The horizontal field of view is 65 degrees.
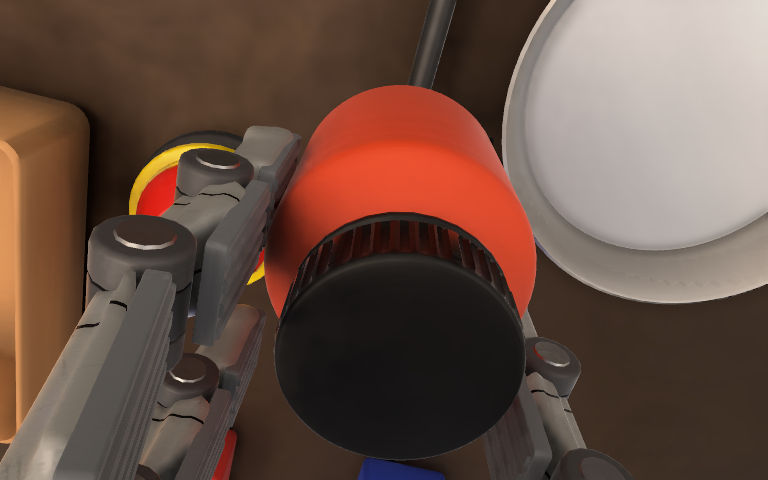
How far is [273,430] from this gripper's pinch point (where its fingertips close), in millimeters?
224

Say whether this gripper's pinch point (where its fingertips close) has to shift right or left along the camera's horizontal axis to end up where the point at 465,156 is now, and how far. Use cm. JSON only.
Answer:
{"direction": "right", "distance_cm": 1.9}

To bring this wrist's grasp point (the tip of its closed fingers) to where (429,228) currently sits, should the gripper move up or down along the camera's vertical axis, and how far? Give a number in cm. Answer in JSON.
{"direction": "up", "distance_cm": 2.3}

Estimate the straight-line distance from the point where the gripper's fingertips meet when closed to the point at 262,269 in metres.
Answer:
0.14

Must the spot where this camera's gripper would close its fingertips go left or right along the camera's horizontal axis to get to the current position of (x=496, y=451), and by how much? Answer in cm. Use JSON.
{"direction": "right", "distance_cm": 2.7}

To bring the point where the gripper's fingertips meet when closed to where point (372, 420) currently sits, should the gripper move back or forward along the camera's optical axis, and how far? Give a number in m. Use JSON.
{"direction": "back", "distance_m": 0.046}

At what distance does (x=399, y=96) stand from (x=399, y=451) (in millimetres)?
89

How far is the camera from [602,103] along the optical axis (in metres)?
0.26

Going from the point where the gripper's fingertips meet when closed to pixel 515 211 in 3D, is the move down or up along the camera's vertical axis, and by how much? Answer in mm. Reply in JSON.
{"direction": "up", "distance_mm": 27}

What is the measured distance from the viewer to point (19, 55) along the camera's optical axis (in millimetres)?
261

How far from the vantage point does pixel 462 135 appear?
0.14m

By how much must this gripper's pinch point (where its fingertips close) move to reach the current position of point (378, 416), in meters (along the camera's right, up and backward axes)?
(0.002, -0.010, 0.046)

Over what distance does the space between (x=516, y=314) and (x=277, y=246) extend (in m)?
0.05

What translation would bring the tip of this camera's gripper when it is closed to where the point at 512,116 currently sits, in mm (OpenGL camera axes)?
(54, 70, -86)

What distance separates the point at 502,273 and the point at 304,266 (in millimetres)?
37

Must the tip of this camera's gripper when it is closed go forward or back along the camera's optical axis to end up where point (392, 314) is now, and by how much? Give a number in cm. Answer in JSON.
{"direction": "back", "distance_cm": 5.5}

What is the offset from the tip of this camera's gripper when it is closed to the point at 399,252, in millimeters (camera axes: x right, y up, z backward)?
(5, 19, 59)

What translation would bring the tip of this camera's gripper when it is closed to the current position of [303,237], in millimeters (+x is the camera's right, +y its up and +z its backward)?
(-13, 21, 34)

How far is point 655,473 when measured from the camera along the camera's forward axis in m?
0.36

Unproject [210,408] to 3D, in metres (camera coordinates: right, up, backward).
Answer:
(-0.039, -0.038, -0.136)
